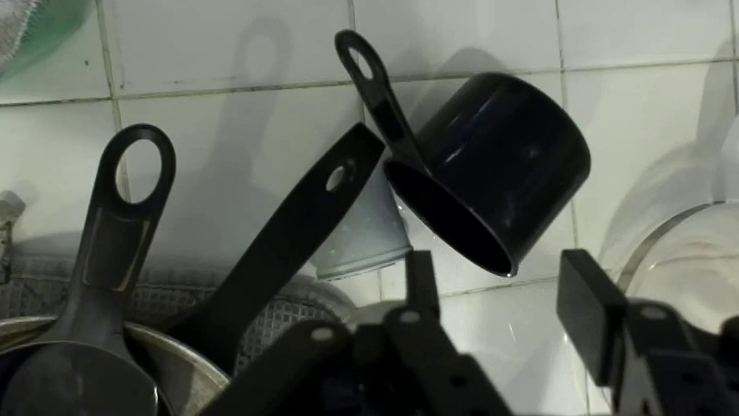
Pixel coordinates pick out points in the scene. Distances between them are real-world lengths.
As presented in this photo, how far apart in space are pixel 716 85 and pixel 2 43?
0.35 m

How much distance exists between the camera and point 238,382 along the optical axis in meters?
0.10

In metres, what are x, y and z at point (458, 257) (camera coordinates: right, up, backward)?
(0.046, -0.026, -0.302)

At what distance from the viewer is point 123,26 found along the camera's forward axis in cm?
26.6

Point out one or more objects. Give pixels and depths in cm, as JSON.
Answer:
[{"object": "grey quilted potholder", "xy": [30, 288], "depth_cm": 25.6}]

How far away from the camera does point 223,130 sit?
10.90 inches

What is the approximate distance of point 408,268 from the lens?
0.15 metres

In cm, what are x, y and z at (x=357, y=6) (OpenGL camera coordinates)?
(-0.5, 9.8, -28.6)

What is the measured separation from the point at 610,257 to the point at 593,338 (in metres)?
0.20

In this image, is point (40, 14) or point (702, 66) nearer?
point (40, 14)

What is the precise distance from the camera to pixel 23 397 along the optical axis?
0.813 ft

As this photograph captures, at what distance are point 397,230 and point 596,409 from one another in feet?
0.51

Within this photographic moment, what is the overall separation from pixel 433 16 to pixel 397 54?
0.03 meters

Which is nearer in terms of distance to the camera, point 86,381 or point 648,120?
point 86,381

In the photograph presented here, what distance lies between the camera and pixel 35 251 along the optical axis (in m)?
0.26

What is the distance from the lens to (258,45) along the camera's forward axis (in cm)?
27.8

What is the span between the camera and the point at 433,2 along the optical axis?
29.3 cm

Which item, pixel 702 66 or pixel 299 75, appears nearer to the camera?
pixel 299 75
